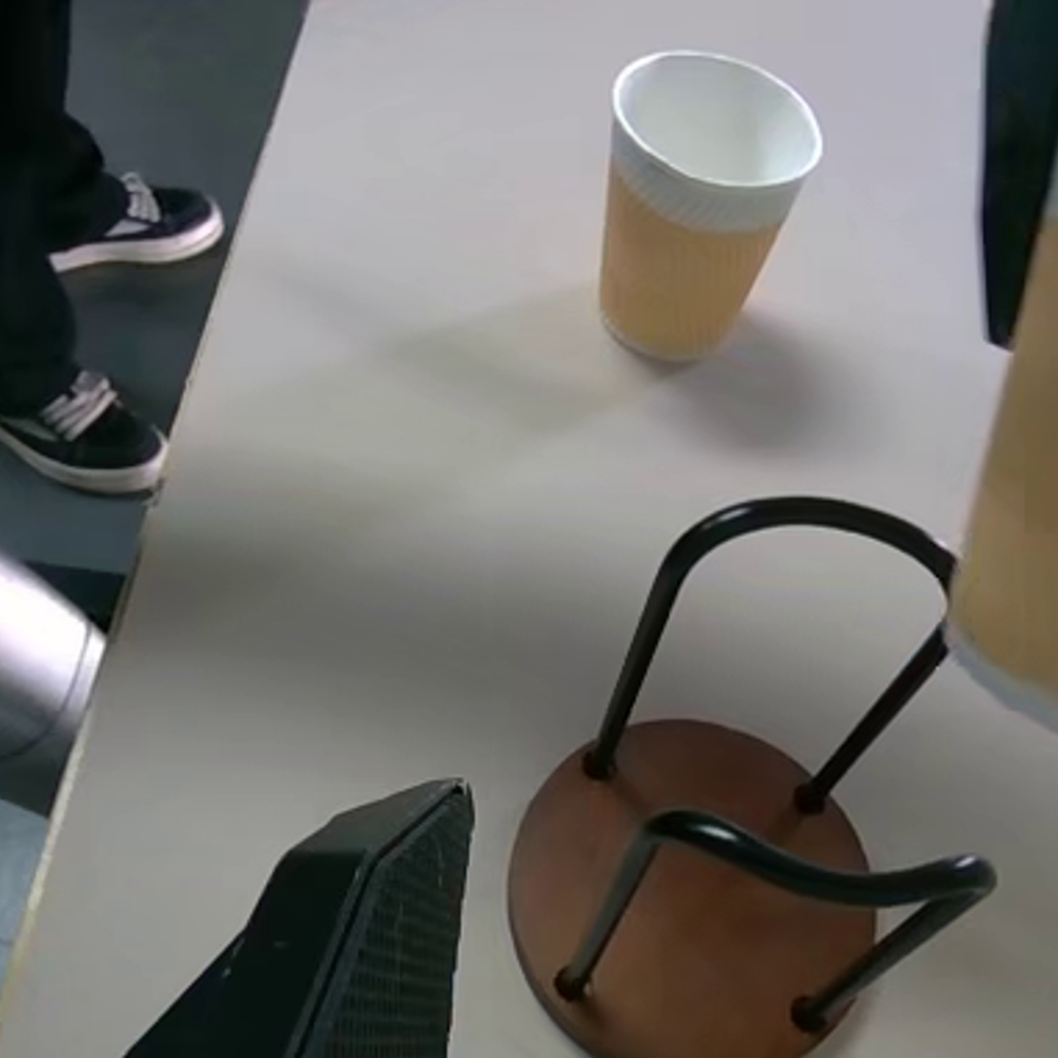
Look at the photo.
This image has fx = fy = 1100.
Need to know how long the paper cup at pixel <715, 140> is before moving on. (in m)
about 0.098 m
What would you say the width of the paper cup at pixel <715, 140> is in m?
about 0.058 m
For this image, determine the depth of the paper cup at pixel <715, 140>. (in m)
about 0.380 m
